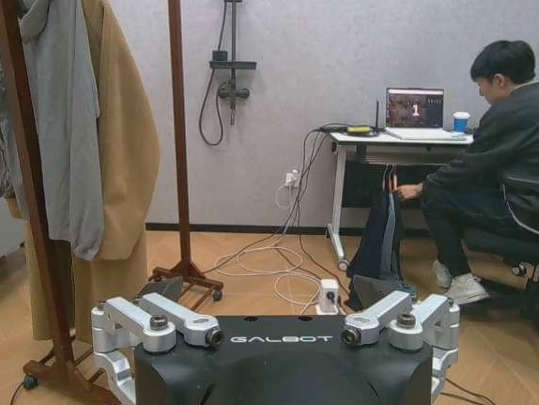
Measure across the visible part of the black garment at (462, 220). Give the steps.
Physical size ≈ 33.3 cm
Edge pixels: (433, 237), (503, 198)
Size in pixels = √((503 - 433)² + (237 - 198)²) = 80 px
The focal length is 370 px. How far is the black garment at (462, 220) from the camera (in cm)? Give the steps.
Depth = focal length · physical size / size in pixels = 370 · 33.3 / 80 = 154.0 cm
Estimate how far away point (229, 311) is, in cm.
174.3
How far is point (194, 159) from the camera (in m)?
2.448
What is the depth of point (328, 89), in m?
2.296
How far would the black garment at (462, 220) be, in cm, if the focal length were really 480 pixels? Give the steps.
Depth = focal length · physical size / size in pixels = 480 · 33.3 / 80 = 199.8 cm
